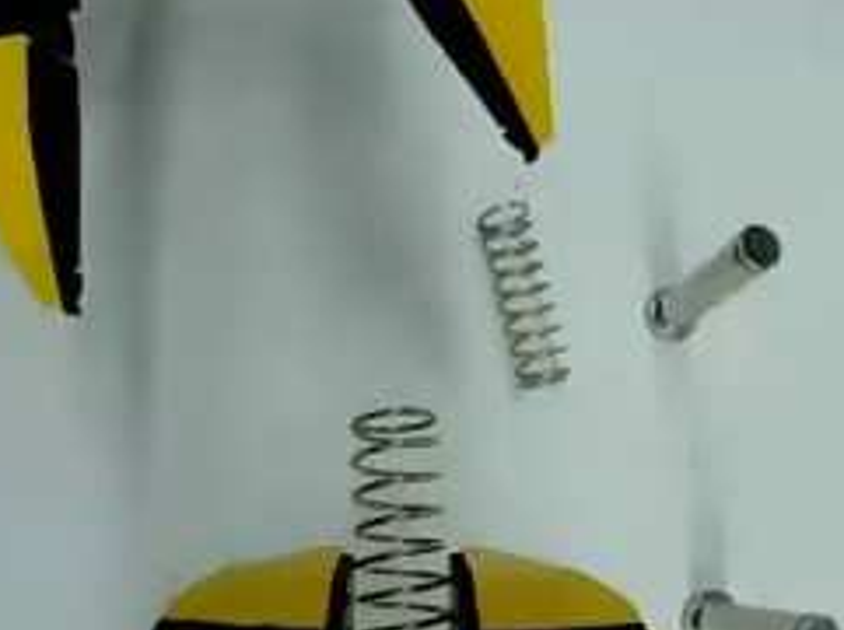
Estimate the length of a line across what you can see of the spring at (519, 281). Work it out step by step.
Actual size ≈ 5.3 cm
Endpoints: (500, 203), (544, 383)
Size in the image = √((544 − 500)² + (383 − 203)²) = 185 px
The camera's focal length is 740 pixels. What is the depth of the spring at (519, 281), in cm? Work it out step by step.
Depth = focal length × actual size ÷ size in the image = 740 × 5.3 ÷ 185 = 21.2 cm
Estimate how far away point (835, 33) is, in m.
0.25
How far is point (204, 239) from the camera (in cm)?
21.2
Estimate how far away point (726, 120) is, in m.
0.23
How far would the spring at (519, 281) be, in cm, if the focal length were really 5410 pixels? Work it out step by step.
Depth = focal length × actual size ÷ size in the image = 5410 × 5.3 ÷ 185 = 155.0 cm
